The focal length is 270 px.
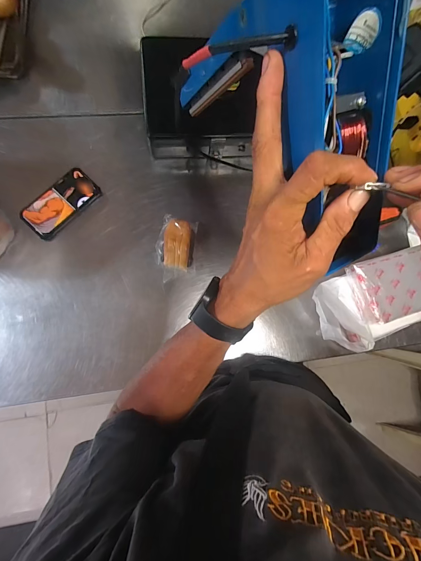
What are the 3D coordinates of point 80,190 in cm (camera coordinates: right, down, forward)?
(-28.4, -19.5, 59.8)

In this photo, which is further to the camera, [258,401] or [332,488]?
[258,401]

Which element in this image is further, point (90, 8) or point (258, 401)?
point (90, 8)

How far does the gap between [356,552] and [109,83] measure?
95.1 cm

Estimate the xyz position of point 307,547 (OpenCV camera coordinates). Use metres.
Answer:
(0.057, 0.158, 0.162)

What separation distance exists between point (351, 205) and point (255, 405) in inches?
9.71

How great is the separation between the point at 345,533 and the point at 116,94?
3.085 ft

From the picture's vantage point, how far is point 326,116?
0.18m

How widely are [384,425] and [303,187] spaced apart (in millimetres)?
1645

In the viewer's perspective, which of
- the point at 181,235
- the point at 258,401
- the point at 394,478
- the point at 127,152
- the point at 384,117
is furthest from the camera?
the point at 127,152

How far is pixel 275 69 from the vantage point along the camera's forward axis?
0.587 feet

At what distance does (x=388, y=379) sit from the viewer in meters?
1.35

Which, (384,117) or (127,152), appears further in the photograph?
(127,152)

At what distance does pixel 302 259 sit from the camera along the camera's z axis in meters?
0.20

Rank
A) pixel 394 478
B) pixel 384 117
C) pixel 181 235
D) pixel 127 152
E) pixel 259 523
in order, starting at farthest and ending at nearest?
pixel 127 152 → pixel 181 235 → pixel 394 478 → pixel 384 117 → pixel 259 523

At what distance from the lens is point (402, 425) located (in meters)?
1.37

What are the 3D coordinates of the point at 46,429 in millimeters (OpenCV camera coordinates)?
(-763, 693, 1281)

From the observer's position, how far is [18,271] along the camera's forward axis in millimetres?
589

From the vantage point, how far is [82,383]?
55.3 centimetres

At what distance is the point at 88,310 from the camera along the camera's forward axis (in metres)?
0.58

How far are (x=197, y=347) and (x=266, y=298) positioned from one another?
3.45 inches

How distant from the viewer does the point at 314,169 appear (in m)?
0.17

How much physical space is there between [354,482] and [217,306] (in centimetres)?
18.1
